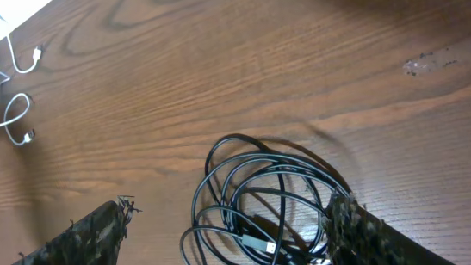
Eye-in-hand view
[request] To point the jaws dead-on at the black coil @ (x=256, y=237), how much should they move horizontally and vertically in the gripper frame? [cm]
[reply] 4.0 centimetres right, 16.0 centimetres down.
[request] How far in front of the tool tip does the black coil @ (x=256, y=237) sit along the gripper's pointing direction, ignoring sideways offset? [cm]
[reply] 14.4 centimetres.
